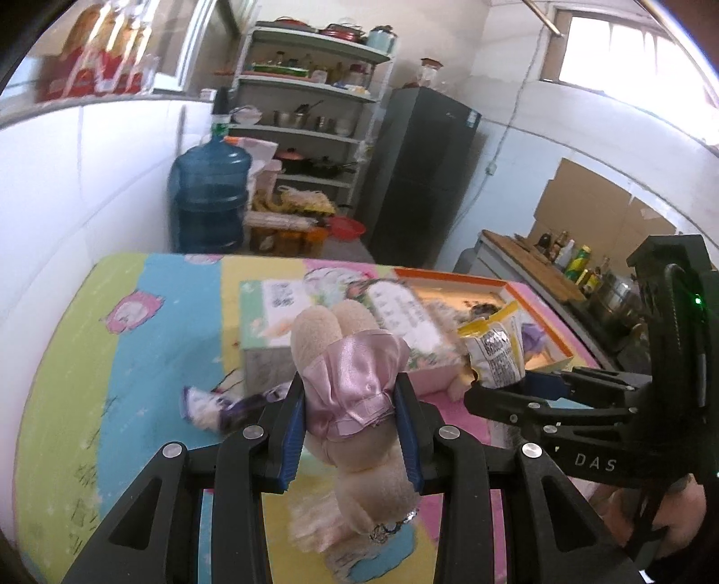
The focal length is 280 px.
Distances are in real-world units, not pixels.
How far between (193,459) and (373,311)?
24.0 cm

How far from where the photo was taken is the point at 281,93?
1.572m

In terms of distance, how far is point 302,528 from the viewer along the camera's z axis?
0.152 m

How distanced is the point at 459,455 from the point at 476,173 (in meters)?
2.388

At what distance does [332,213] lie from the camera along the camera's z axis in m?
1.428

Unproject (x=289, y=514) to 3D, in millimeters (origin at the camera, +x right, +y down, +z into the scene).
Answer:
(-49, 154, 160)

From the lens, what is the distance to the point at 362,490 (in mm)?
88

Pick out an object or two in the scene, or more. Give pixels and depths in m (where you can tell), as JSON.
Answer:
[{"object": "colourful table cloth", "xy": [112, 359]}, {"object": "pink satin dress", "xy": [354, 382], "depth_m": 0.103}]

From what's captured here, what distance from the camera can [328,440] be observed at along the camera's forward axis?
0.099 m

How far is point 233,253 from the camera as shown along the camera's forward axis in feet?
3.108

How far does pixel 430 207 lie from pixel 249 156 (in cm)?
159.7

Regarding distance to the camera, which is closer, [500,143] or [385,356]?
[385,356]

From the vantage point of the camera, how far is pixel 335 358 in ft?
0.339

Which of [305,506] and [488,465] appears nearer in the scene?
[488,465]

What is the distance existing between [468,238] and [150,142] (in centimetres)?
218.1

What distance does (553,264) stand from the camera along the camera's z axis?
1.301 metres

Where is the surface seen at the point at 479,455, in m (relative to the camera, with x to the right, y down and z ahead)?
(0.035, 0.041, 0.064)
